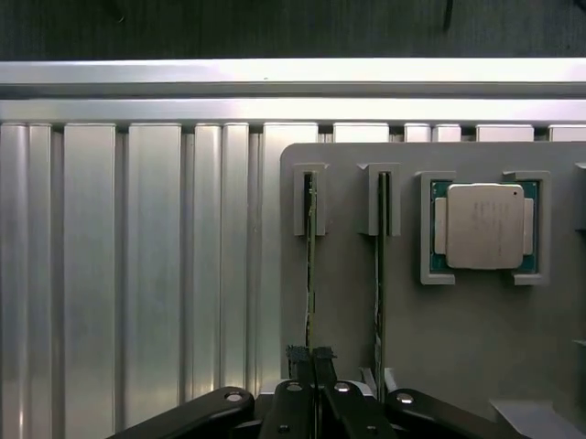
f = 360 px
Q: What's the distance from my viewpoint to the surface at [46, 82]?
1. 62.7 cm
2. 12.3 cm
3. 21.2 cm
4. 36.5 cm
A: 3. 21.2 cm
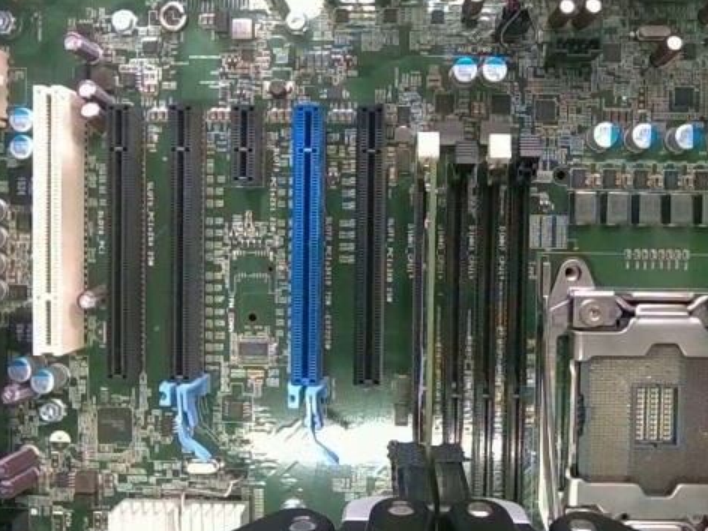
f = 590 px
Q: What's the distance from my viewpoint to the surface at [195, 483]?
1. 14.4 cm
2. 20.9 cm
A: 2. 20.9 cm
